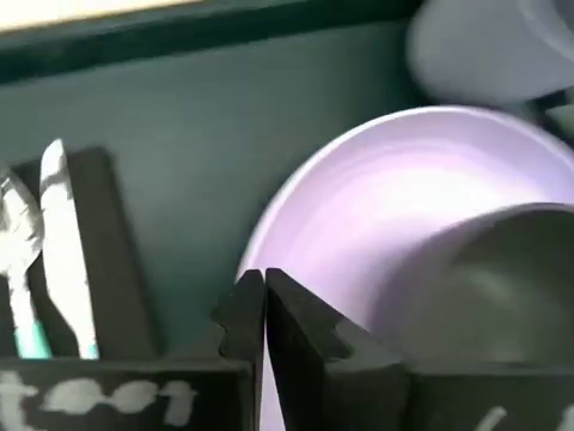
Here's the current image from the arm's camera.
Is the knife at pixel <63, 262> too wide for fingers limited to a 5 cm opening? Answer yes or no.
No
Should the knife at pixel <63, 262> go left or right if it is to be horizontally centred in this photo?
Right
